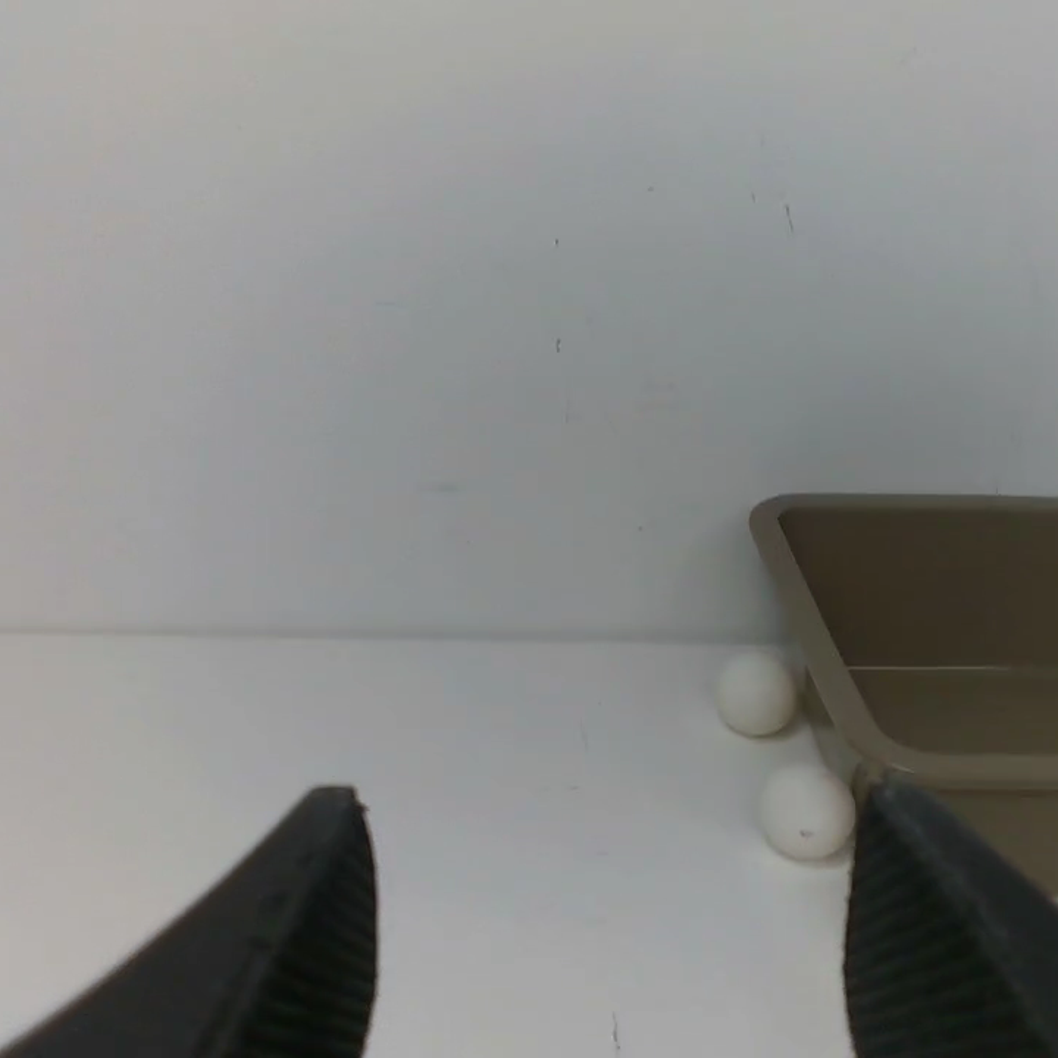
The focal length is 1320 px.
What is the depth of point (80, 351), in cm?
61.9
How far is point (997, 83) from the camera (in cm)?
59.2
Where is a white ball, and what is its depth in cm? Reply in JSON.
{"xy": [810, 813], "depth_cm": 55.1}
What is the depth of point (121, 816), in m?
0.563
